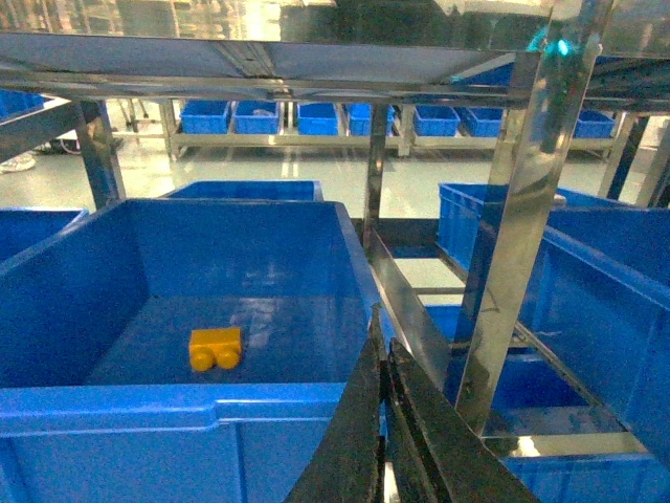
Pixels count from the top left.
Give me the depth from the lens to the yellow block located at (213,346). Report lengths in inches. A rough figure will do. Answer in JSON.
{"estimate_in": 21}
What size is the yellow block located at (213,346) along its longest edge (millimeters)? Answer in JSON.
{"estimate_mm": 63}
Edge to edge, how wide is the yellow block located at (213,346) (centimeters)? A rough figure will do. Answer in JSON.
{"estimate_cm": 4}
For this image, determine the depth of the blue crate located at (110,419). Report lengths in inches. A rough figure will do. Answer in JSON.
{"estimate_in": 9}
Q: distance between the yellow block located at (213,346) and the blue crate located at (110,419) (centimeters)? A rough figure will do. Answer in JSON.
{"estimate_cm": 31}
